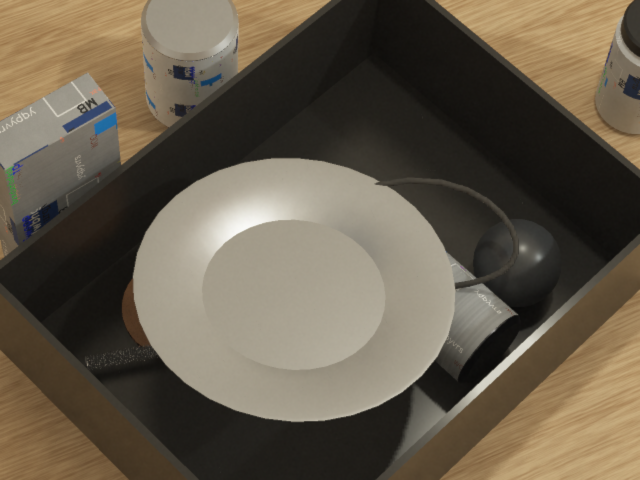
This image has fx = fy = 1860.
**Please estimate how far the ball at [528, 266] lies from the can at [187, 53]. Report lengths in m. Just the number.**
0.30

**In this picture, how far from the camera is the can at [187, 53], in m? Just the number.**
1.39

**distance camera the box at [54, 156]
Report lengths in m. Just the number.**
1.29

